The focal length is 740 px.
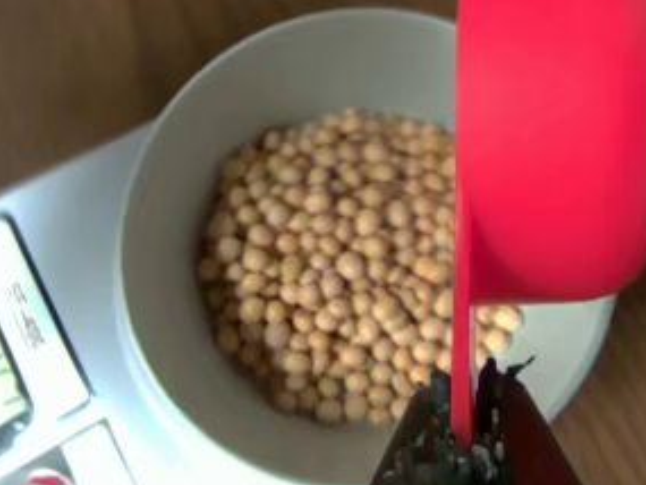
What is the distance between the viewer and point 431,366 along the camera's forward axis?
0.212 metres

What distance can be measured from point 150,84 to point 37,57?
0.140 ft

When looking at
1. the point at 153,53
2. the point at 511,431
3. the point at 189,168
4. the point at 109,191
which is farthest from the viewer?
the point at 153,53

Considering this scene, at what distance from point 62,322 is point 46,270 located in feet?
0.057

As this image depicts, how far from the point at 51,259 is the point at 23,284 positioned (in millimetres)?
11

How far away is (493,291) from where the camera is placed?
98 millimetres

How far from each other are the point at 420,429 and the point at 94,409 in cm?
17.7

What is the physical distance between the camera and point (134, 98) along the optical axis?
0.280 m

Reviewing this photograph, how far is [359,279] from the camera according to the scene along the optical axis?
0.209 metres

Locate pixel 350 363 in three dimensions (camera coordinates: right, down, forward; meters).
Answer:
(0.008, 0.033, 0.208)

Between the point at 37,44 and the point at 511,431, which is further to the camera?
the point at 37,44

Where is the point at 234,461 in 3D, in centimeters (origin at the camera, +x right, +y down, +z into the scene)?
(-1.8, 4.8, 17.1)

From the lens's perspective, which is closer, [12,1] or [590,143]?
[590,143]

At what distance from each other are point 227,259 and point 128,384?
0.194 feet

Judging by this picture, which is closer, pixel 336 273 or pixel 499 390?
pixel 499 390

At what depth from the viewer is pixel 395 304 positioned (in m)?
0.207

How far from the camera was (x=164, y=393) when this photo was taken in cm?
17.6

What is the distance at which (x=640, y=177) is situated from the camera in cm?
8.8

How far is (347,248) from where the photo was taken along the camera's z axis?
0.210 meters

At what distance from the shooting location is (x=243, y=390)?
20.3cm

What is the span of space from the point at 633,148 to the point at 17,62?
254 millimetres

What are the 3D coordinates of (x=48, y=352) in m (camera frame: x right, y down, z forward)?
(-0.082, 0.033, 0.245)

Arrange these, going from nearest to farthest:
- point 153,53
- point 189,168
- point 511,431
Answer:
point 511,431 → point 189,168 → point 153,53
